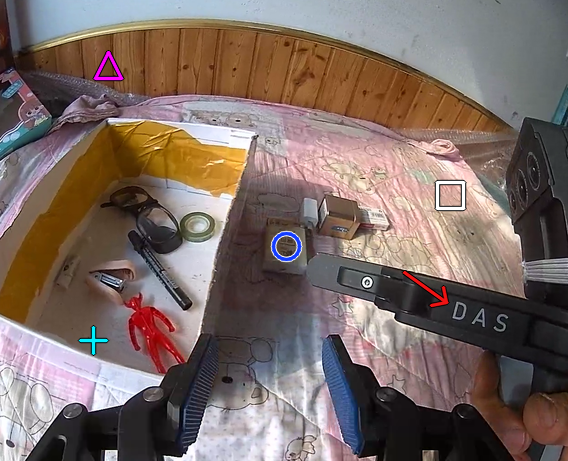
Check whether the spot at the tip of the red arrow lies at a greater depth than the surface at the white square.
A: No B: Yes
A
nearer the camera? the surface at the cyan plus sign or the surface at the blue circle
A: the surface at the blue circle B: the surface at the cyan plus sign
B
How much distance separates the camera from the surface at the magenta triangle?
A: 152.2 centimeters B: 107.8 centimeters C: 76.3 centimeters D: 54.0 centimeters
D
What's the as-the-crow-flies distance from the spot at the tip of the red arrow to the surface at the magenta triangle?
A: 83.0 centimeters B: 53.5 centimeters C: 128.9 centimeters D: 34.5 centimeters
A
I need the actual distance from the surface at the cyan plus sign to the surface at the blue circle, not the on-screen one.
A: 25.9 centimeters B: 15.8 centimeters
A
